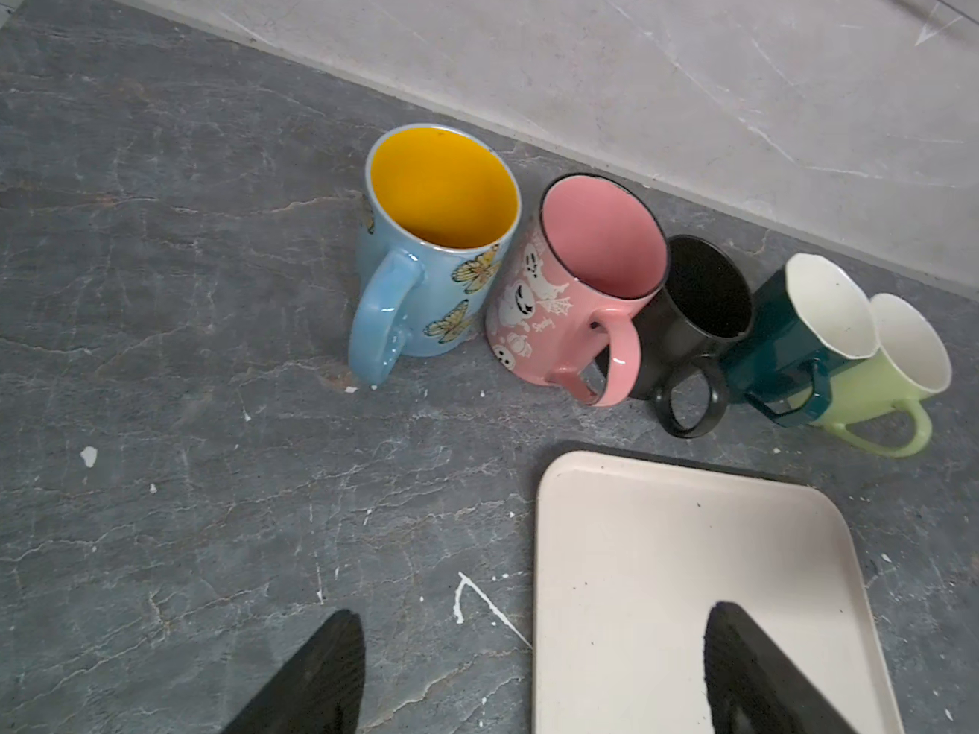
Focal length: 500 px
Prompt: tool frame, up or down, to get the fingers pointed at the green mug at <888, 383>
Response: Down.

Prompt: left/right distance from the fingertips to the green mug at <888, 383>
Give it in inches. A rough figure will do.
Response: 11 in to the right.

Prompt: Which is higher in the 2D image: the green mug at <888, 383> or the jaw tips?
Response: The green mug at <888, 383>.

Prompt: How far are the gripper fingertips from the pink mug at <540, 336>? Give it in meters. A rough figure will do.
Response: 0.23 m.

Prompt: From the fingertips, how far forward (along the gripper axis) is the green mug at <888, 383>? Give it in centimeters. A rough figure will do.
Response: 27 cm.

